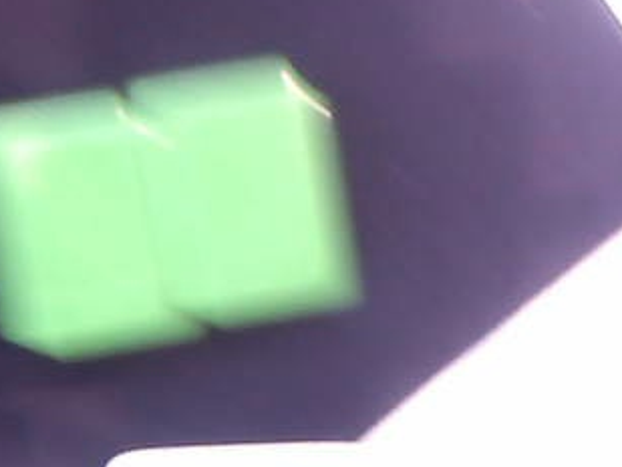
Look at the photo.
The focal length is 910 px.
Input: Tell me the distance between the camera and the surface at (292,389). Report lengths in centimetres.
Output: 21.1 cm
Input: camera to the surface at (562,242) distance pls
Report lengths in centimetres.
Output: 22.1 cm
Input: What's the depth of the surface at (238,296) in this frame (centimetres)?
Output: 18.1 cm
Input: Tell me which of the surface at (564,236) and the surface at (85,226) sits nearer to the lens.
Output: the surface at (85,226)
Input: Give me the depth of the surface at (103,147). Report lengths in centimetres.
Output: 17.2 cm
